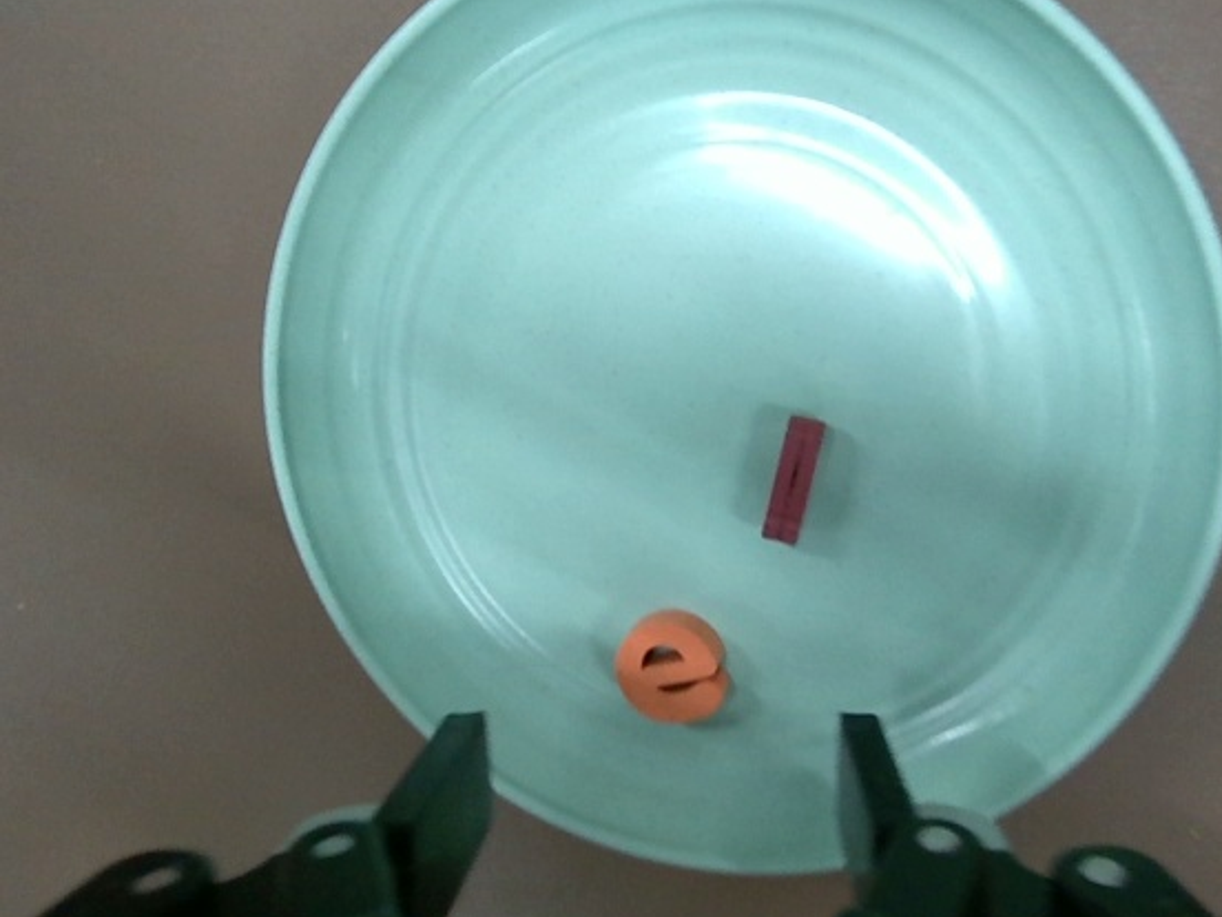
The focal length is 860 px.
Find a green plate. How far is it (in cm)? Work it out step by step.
Position in the image: (443, 220)
Edge pixels: (366, 70), (1146, 691)
Size in pixels = √((1146 − 366)² + (691 − 70)²) = 997 px
Physical size ≈ 19.4 cm
Distance from the camera = focal length × physical size / size in pixels = 860 × 19.4 / 997 = 16.7 cm
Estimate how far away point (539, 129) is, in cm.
18.0
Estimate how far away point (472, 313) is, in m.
0.193
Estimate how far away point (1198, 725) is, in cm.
19.0
